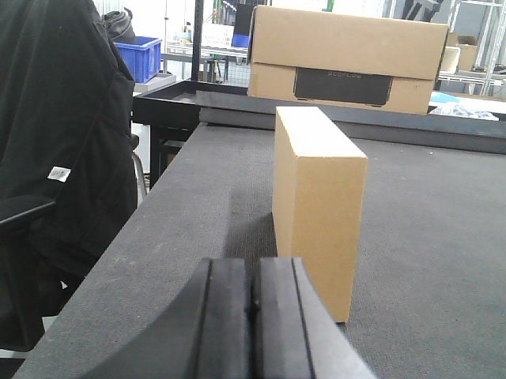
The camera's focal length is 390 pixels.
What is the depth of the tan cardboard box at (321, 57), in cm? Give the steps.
True size ≈ 47.0 cm
Endpoints: (250, 50), (438, 70)
Apparent size = √((438 − 250)² + (70 − 50)²) = 189 px
Distance from the camera = focal length × true size ÷ apparent size = 390 × 47.0 ÷ 189 = 97.0 cm
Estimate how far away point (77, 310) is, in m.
0.335
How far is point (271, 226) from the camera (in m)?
0.502
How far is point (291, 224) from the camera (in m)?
0.316
